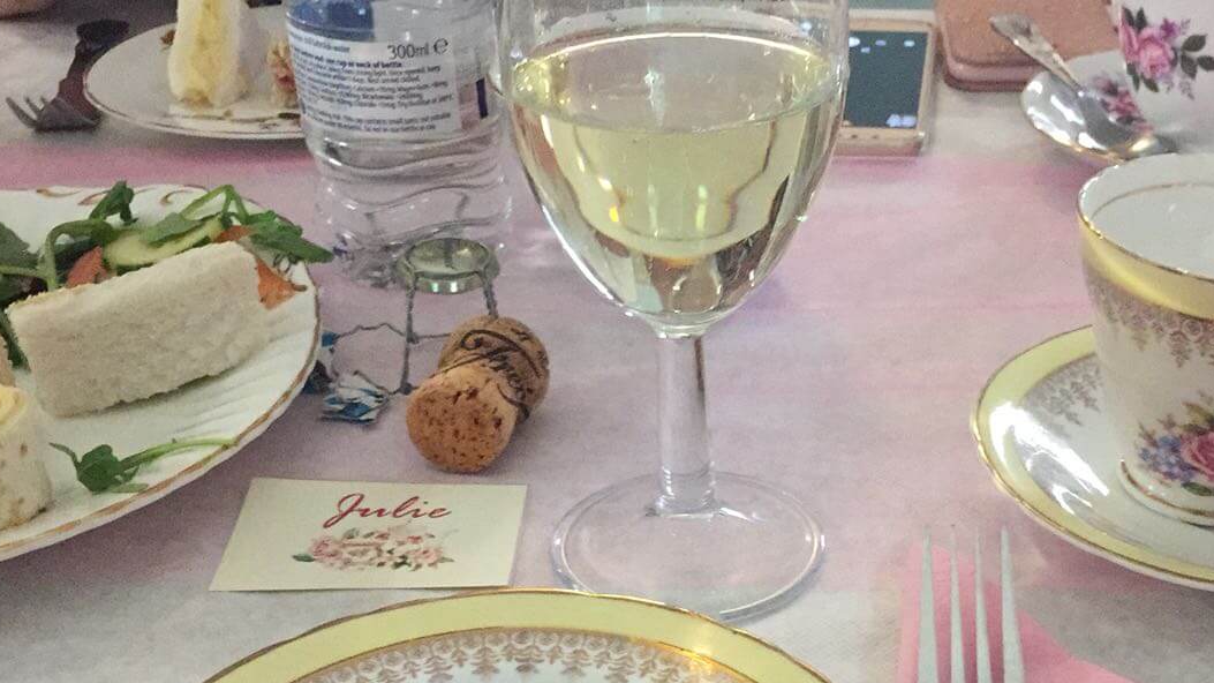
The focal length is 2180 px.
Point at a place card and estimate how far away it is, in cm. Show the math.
Pixel: (374, 534)
Edges: (226, 549), (517, 531)
Apparent size = sqrt((517 - 226)^2 + (549 - 531)^2) = 292 px
True size: about 7.4 cm
Depth = focal length * true size / apparent size = 2180 * 7.4 / 292 = 55.2 cm
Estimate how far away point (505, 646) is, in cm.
47.7
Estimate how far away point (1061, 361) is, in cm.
59.0
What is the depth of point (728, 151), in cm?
50.1
